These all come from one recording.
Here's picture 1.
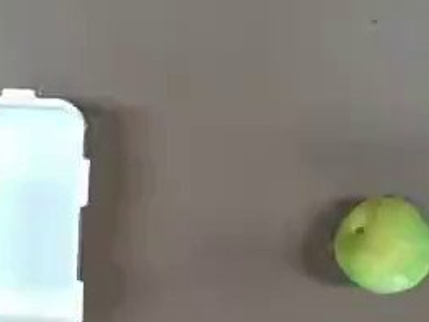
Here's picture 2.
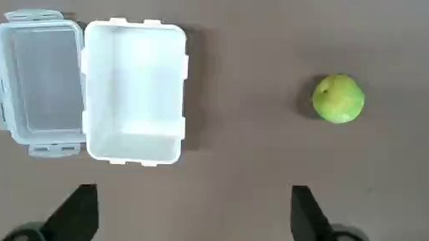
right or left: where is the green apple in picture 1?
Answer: right
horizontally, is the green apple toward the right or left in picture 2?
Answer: right
